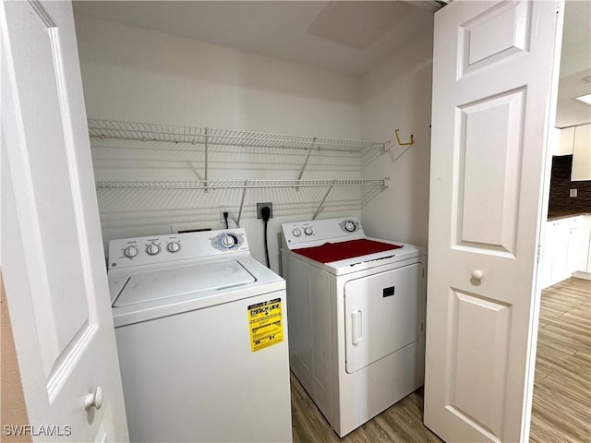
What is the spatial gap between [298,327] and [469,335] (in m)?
1.04

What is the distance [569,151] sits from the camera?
12.8 feet

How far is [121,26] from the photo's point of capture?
1482mm

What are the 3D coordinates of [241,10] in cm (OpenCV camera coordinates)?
(-32, -125, 142)

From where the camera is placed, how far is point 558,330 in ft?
7.64

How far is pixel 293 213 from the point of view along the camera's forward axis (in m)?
2.10

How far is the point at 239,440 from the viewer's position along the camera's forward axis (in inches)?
44.4

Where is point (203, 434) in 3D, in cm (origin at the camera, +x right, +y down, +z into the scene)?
(-40, 93, 105)

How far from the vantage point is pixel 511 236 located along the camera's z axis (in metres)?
1.03

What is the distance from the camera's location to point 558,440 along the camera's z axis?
1.33 metres

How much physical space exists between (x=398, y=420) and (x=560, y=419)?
3.12 feet

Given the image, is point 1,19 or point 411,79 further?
point 411,79

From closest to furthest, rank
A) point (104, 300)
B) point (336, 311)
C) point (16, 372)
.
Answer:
point (16, 372)
point (104, 300)
point (336, 311)

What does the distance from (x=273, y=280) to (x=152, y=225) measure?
3.38 ft

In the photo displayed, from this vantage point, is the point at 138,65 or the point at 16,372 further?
the point at 138,65

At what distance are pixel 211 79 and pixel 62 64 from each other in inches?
52.8

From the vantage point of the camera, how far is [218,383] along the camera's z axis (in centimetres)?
106

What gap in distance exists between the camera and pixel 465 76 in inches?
43.9

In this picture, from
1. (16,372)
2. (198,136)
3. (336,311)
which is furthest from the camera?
(198,136)

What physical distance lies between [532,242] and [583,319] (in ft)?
8.82

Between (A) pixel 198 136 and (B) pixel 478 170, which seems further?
(A) pixel 198 136

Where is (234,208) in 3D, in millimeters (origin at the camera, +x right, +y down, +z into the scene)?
(-477, -104, 1868)

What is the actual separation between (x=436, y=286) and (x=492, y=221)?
1.47ft
